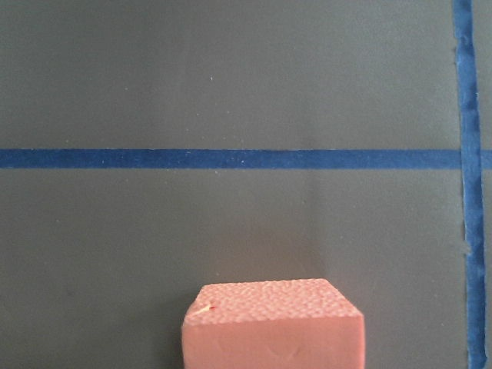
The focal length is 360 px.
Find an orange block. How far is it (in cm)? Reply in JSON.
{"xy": [274, 324], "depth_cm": 11.8}
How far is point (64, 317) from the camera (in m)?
0.175
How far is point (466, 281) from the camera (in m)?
0.174
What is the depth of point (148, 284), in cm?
17.6
